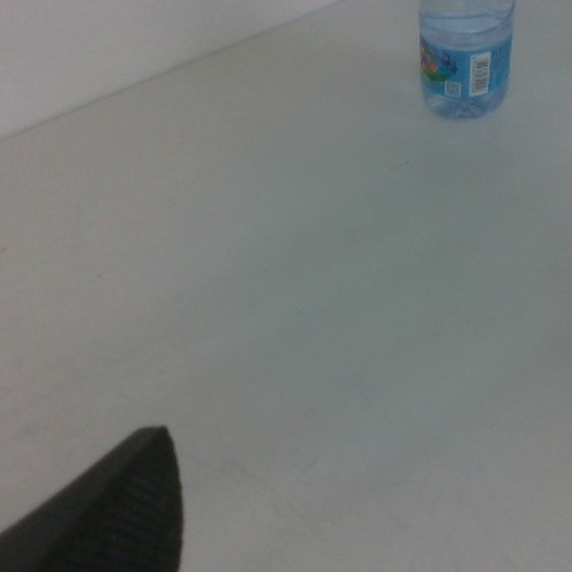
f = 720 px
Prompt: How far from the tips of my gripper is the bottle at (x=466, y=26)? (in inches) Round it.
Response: 16

